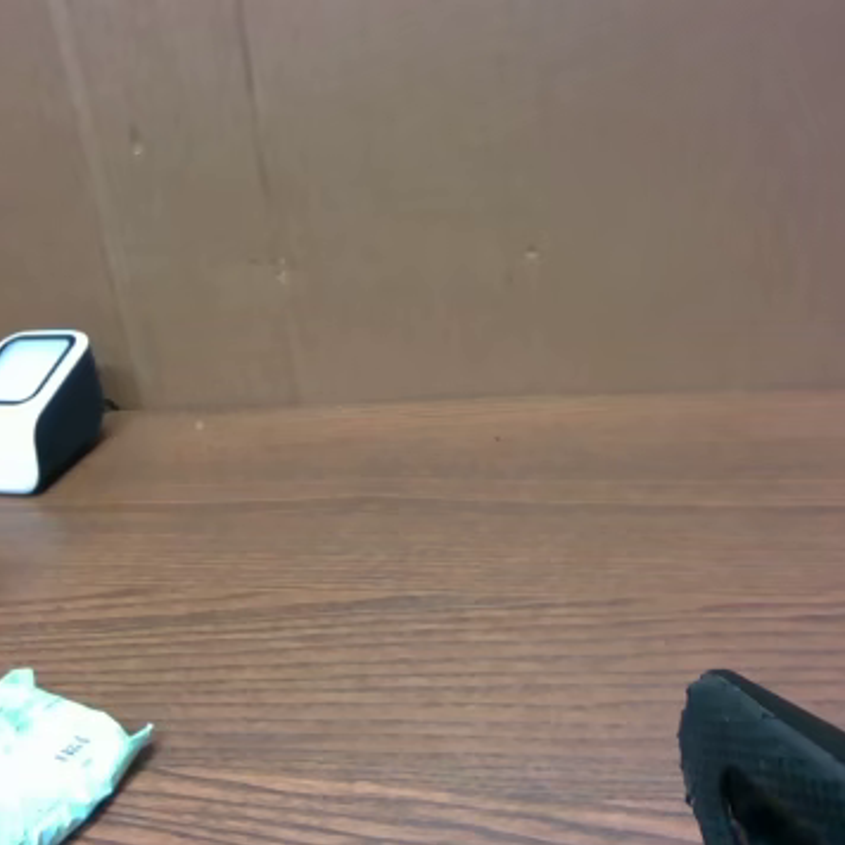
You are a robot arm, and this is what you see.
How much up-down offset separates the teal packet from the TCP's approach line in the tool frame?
Down: 7.2 inches
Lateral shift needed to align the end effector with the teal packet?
Left: 4.7 inches
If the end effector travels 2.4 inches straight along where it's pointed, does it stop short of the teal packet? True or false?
True
